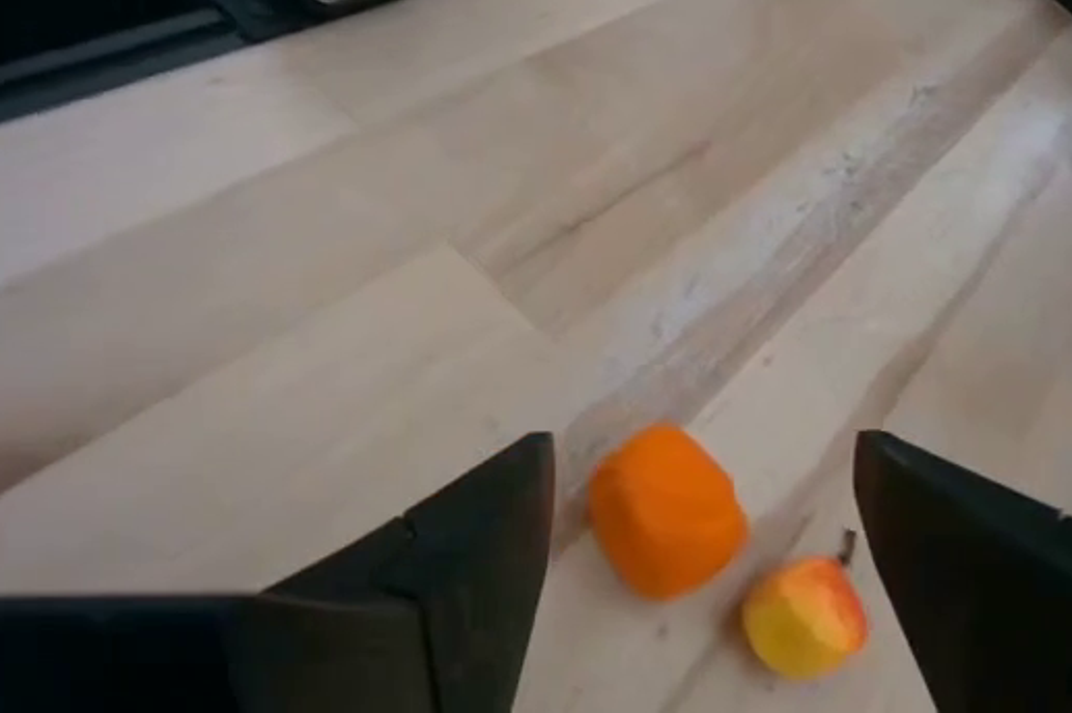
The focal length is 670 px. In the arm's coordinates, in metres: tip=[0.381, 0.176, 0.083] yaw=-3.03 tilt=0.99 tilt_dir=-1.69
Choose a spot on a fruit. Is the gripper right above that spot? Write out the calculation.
Fruit: at (664, 508)
Where the gripper would land: (575, 580)
Gap right in the image ≈ 0.011 m
Gap up in the image ≈ 0.009 m
Image right, in the arm's axes = (cos(yaw), sin(yaw)) = (cos(-3.03), sin(-3.03)) = (-0.994, -0.111)
Image up, in the arm's axes = (-sin(yaw), cos(yaw)) = (0.111, -0.994)
Move = gap right · image right + gap up · image up = 0.011 · (-0.994, -0.111) + 0.009 · (0.111, -0.994) = (-0.010, -0.010) m
Target = tip + move = (0.381, 0.176) + (-0.010, -0.010) = (0.371, 0.166) m
Distance to move = √((-0.010)² + (-0.010)²) = 0.014 m
Lined up (within 0.02 m)? 0.014 < 0.02, so yes
